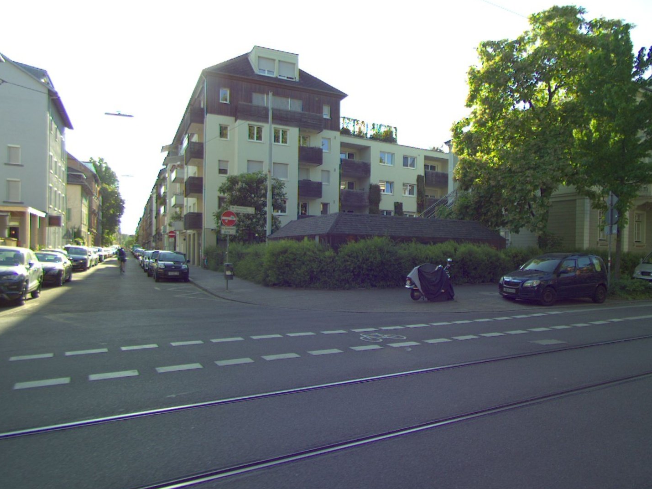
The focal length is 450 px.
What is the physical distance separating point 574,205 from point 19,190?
134ft

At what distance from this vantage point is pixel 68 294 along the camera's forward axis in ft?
45.5

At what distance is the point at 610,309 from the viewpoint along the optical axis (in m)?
12.0

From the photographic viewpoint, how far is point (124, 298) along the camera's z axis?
1246 centimetres

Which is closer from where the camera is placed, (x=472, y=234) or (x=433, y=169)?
(x=472, y=234)

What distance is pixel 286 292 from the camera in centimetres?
1483

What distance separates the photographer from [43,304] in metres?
11.2

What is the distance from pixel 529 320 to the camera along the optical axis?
9.74m

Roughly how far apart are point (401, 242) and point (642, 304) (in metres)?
7.98

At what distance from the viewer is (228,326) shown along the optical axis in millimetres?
8475

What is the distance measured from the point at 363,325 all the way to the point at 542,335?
10.7 ft

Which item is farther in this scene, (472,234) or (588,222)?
(588,222)

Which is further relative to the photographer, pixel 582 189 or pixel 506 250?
pixel 582 189

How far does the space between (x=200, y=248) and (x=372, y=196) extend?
56.1 feet

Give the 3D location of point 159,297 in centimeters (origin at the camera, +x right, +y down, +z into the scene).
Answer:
(-489, 149, 1325)

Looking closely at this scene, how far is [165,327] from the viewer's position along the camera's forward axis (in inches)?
320

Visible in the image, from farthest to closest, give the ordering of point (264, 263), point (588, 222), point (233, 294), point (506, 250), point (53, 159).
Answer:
point (53, 159)
point (588, 222)
point (506, 250)
point (264, 263)
point (233, 294)

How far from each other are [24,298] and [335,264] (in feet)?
31.8

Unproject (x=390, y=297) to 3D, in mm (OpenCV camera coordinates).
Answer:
(2006, 1574, 13861)

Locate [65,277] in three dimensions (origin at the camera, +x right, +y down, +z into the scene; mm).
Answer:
(-12197, 1471, 21277)

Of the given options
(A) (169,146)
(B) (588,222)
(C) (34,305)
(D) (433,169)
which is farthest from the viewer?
(A) (169,146)

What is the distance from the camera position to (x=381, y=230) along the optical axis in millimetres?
18878

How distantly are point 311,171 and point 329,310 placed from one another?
29849 mm
